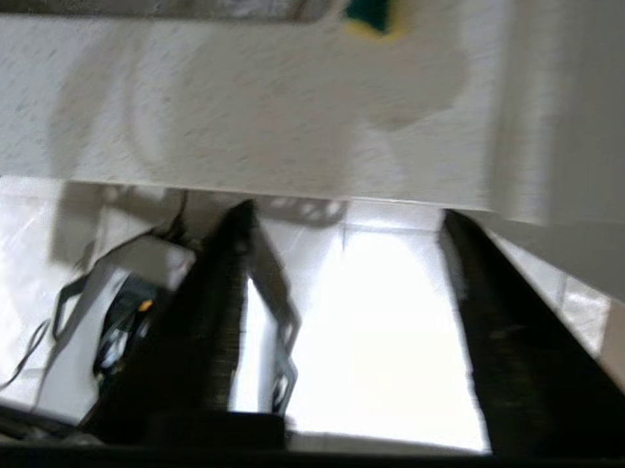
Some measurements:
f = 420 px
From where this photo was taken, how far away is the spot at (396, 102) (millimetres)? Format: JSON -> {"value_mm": 248}
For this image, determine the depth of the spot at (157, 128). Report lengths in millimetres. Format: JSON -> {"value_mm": 264}
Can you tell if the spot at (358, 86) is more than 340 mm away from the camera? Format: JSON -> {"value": false}
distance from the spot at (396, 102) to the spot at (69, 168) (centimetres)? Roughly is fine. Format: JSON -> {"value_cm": 21}
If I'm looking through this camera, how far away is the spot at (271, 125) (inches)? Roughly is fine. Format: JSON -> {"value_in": 10}
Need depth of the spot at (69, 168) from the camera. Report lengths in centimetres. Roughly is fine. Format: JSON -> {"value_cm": 27}
